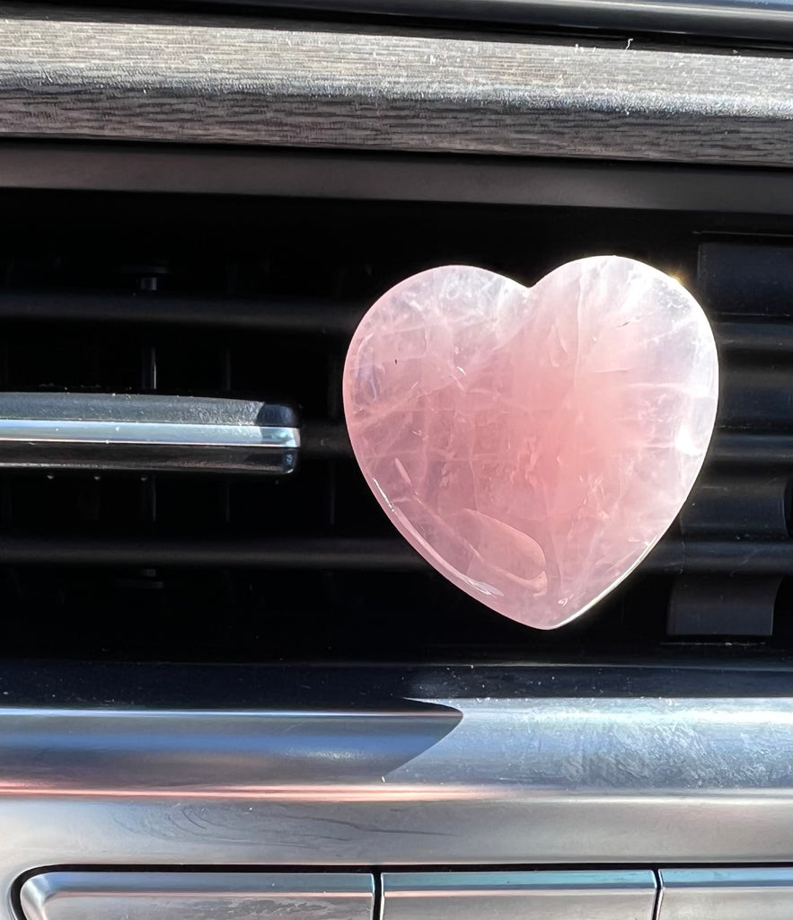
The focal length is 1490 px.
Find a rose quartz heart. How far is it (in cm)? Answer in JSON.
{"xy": [532, 424], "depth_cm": 16.1}
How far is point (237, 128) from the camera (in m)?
0.161
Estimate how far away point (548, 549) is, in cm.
16.7
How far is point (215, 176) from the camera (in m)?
0.168
